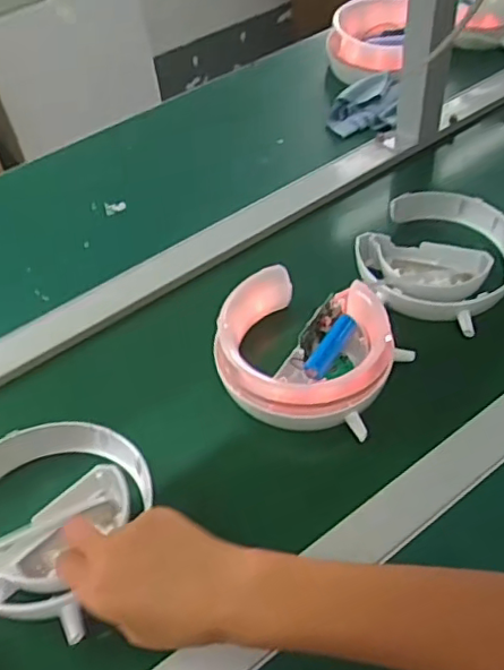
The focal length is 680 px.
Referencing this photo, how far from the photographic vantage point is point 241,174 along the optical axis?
0.83 m

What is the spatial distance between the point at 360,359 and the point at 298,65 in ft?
1.76

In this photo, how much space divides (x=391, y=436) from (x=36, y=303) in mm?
370

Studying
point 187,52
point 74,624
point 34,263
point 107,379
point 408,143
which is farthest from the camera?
point 187,52

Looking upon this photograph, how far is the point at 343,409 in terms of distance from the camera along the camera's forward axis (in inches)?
21.78

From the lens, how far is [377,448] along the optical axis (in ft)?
2.02

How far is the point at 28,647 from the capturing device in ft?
1.51

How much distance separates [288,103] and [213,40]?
1894 millimetres

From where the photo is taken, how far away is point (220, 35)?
2.63 m

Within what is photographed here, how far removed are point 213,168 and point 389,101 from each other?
23.1 centimetres

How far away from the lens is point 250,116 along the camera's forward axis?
0.91 metres

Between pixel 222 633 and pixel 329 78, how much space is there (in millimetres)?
797

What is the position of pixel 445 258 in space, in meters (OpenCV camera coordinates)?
(0.193, -0.076, 0.676)

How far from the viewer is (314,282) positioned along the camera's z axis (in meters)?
0.70

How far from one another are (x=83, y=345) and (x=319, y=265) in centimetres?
25.7

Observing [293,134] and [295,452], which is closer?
[295,452]

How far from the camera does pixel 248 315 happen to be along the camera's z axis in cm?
62.7

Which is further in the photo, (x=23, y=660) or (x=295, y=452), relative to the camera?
(x=295, y=452)

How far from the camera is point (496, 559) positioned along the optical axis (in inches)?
30.35

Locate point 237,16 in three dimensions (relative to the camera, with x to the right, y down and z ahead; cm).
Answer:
(-5.3, -118.0, 260.0)

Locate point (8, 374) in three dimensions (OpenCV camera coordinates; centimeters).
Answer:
(-22.2, 3.6, 62.1)

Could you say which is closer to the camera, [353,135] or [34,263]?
[34,263]

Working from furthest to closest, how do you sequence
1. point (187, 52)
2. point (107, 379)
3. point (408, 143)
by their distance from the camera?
1. point (187, 52)
2. point (408, 143)
3. point (107, 379)
